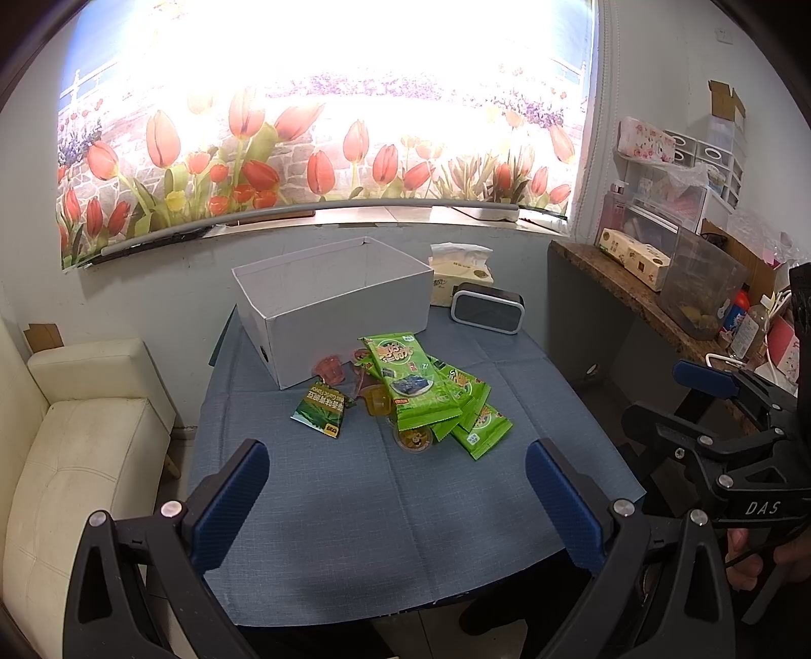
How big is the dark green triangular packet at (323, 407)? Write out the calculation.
Physical span ≈ 5.9 cm
Endpoints: (313, 429), (333, 388)
Apparent span = √((333 − 313)² + (429 − 388)²) = 46 px
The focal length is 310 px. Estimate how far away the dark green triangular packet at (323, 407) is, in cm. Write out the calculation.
Depth = focal length × physical span ÷ apparent span = 310 × 5.9 ÷ 46 = 39.8 cm
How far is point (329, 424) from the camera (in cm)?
38.1
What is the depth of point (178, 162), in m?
0.442
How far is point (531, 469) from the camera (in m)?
0.105
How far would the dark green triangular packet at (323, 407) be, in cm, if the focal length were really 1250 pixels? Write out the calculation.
Depth = focal length × physical span ÷ apparent span = 1250 × 5.9 ÷ 46 = 160.3 cm
